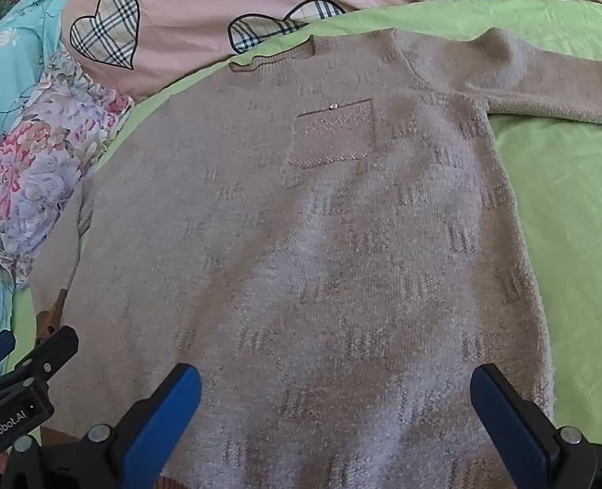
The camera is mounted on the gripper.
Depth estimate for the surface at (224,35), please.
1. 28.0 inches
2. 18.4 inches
2
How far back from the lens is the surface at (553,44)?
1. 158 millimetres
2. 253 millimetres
2
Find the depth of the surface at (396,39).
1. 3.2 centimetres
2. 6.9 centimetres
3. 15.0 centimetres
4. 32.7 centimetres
4
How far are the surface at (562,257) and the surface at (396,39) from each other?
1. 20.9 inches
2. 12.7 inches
2
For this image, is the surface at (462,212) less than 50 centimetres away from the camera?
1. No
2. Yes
2
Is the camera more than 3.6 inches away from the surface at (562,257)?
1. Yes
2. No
1
